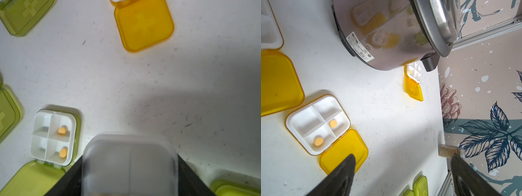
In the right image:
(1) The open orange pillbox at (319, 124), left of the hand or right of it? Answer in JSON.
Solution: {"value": "left"}
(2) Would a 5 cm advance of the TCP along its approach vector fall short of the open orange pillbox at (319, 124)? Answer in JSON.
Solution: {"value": true}
